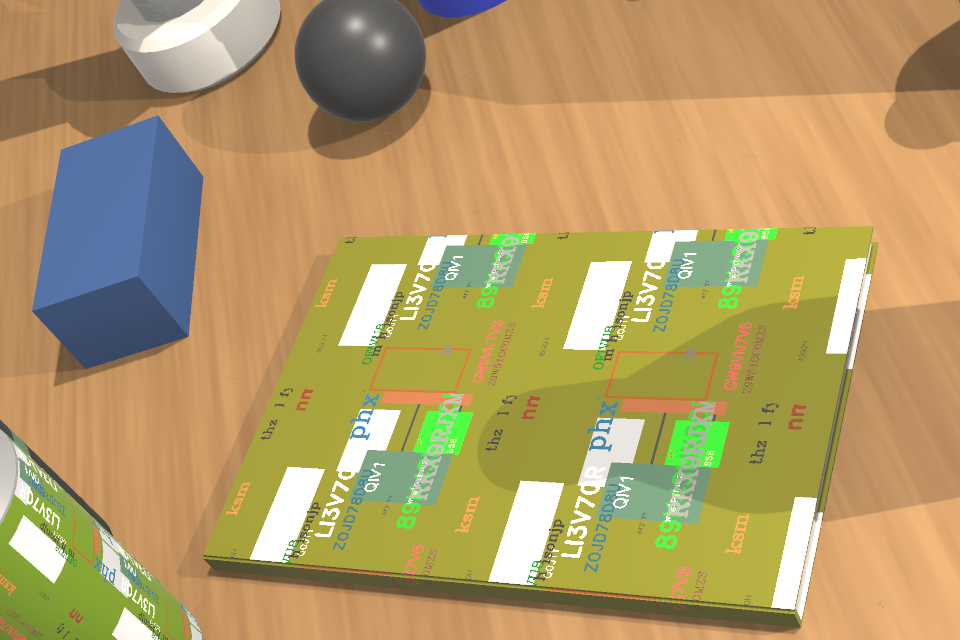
Input: How wide is the block at (x=120, y=244), for grasping purposes? Roughly is fine. Don't use digits.
Output: Six centimetres.
Input: What is the length of the block at (x=120, y=244) at its widest or tallest, whichever is longer? Roughly is fine. Don't use digits.
Output: Eleven centimetres.
Input: Range to the book at (x=562, y=419)? Roughly is fine. Don't use digits.
Output: Fifty-five centimetres.
Input: Depth to the block at (x=120, y=244), please. Roughly is fine. Don't use digits.
Output: Sixty-six centimetres.
